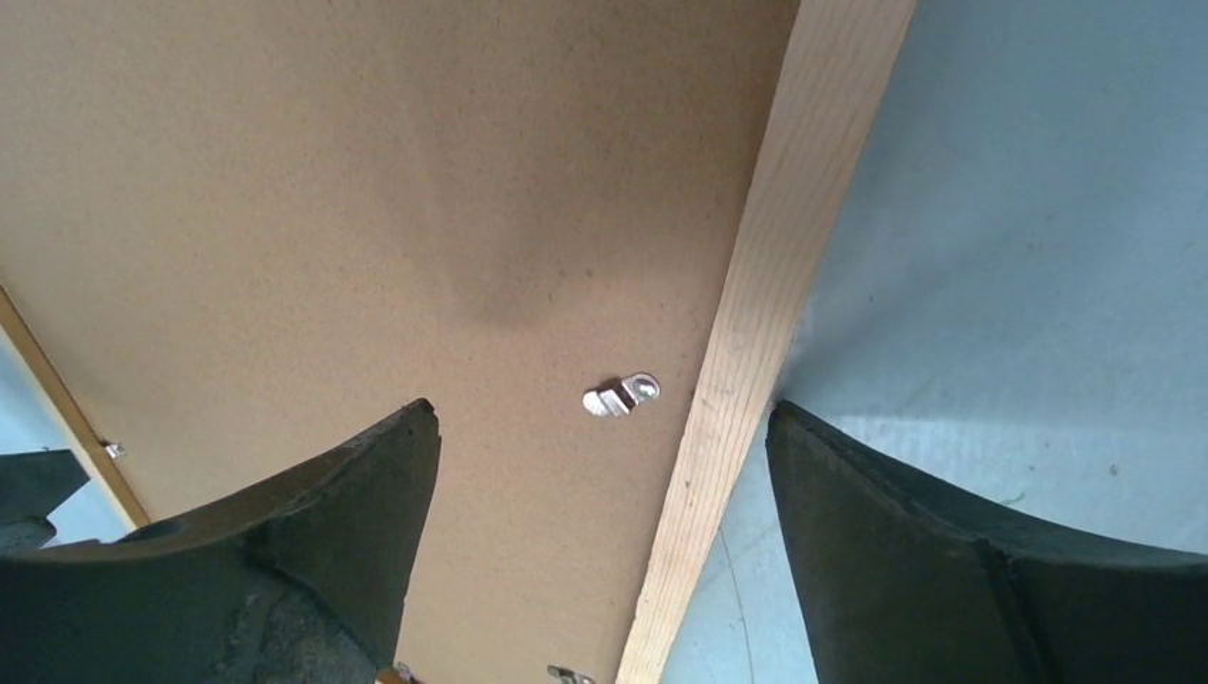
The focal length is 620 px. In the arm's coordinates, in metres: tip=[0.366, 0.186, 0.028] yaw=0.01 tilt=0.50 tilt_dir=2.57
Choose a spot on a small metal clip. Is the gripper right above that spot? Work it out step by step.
Small metal clip: at (618, 395)
Spot straight below the gripper: (616, 390)
Offset right in the image ≈ 0.000 m
Offset up in the image ≈ -0.001 m
Image right, in the arm's axes = (cos(yaw), sin(yaw)) = (cos(0.01), sin(0.01)) = (1.000, 0.010)
Image up, in the arm's axes = (-sin(yaw), cos(yaw)) = (-0.010, 1.000)
Move = offset right * image right + offset up * image up = 0.000 * (1.000, 0.010) + (-0.001) * (-0.010, 1.000) = (0.000, -0.001) m
New position = tip + move = (0.366, 0.186) + (0.000, -0.001) = (0.366, 0.185) m
Length of the move = sqrt(0.000^2 + (-0.001)^2) = 0.001 m
Lined up (within 0.02 m)? 0.001 < 0.02, so yes
